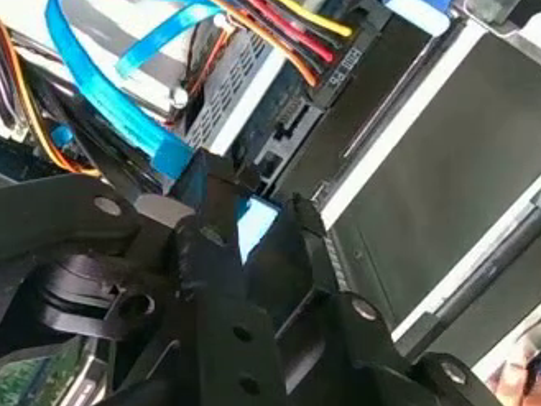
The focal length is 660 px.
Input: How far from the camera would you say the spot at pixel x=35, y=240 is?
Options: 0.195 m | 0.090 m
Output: 0.090 m
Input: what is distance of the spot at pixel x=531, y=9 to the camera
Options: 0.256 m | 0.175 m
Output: 0.175 m
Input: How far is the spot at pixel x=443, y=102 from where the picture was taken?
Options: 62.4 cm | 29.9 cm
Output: 29.9 cm
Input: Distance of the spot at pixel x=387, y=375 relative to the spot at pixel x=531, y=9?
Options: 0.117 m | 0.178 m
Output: 0.117 m
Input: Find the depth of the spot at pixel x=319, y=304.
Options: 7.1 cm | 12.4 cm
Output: 12.4 cm
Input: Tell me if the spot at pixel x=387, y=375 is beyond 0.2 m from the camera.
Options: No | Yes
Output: No
